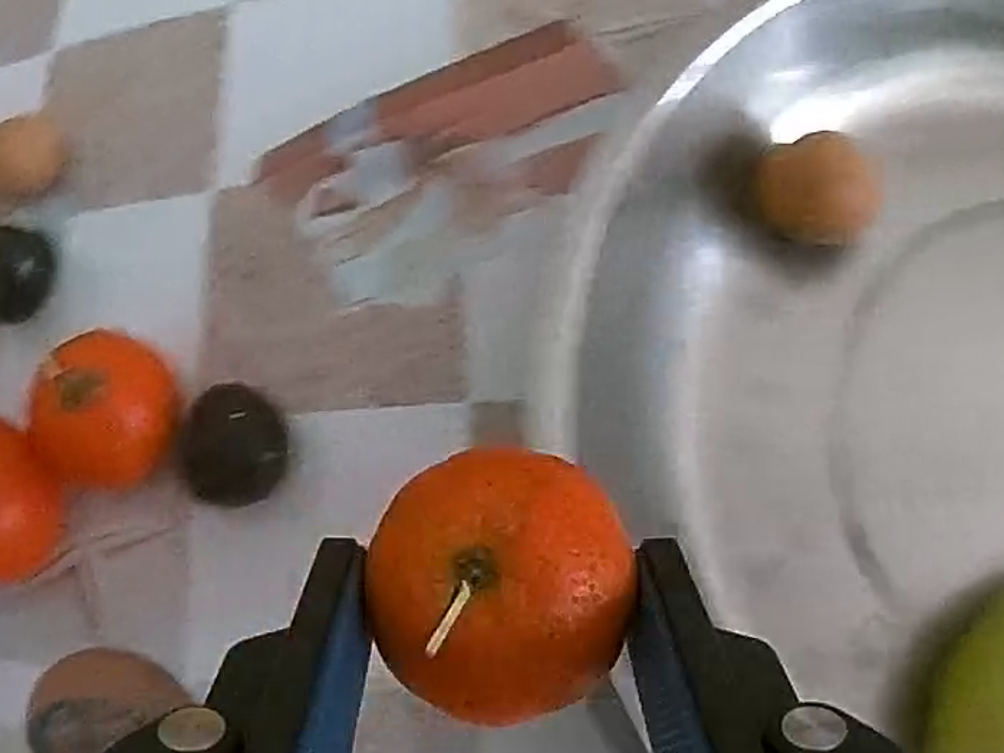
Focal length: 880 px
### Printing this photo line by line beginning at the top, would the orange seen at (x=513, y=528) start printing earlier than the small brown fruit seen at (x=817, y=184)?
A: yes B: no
B

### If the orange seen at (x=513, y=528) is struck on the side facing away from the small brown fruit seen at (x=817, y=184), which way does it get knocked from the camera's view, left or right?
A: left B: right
B

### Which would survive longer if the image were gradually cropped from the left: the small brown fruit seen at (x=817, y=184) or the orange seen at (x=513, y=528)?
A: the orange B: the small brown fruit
B

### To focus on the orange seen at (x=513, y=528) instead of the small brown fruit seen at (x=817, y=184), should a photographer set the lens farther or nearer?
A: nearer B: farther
A

